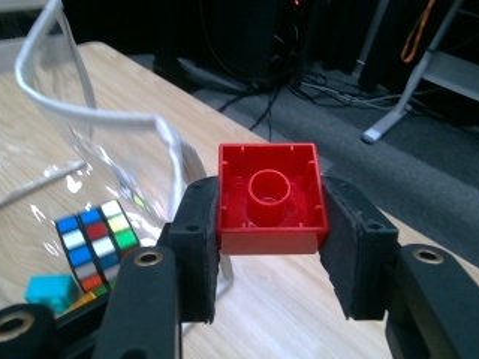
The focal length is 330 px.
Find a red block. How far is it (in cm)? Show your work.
Position in the image: (271, 220)
Endpoints: (272, 144), (272, 253)
Apparent size = 253 - 144 = 109 px
Real size ~ 3.3 cm
Depth = focal length * real size / apparent size = 330 * 3.3 / 109 = 10.0 cm
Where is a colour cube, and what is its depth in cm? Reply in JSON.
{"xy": [98, 235], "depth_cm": 27.7}
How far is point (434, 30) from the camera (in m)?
1.560
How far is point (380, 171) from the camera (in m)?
1.500
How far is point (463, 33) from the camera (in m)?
1.562
